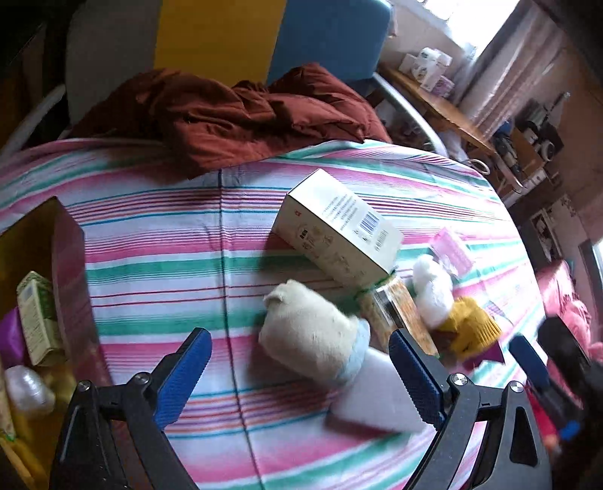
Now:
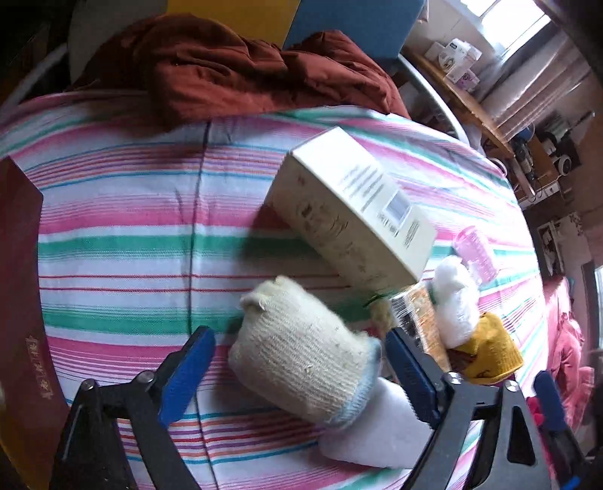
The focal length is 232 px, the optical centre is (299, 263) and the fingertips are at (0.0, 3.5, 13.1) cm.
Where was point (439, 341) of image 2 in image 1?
[420, 323]
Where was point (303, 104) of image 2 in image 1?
[292, 146]
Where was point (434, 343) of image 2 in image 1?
[415, 324]
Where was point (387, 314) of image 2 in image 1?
[372, 303]
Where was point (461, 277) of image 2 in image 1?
[433, 269]
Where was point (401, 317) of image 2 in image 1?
[383, 305]
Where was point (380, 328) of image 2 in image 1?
[368, 315]
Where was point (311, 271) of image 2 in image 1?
[312, 277]
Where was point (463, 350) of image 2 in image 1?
[444, 330]
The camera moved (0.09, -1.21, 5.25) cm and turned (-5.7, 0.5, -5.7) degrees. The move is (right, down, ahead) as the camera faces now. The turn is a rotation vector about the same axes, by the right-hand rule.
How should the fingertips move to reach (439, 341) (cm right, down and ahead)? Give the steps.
Same point in image 1: (420, 323)
Lens distortion: too large to triangulate
Depth by eye ≈ 14.8 cm
Right of the camera ≈ 10.7 cm
Down from the camera ≈ 5.9 cm
From the fingertips = (right, down, depth) − fingertips = (10.7, 5.9, 14.8) − (0.0, 3.5, 13.1) = (10.7, 2.4, 1.7) cm
Is that point where the fingertips would close? no
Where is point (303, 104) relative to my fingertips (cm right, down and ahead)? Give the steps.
Same point in image 1: (292, 146)
Lens distortion: too large to triangulate
Depth by eye ≈ 18.1 cm
Right of the camera ≈ 0.3 cm
Down from the camera ≈ -15.1 cm
From the fingertips = (right, down, depth) − fingertips = (0.3, -15.1, 18.1) − (0.0, 3.5, 13.1) = (0.3, -18.6, 5.0) cm
Is that point where the fingertips would close? no
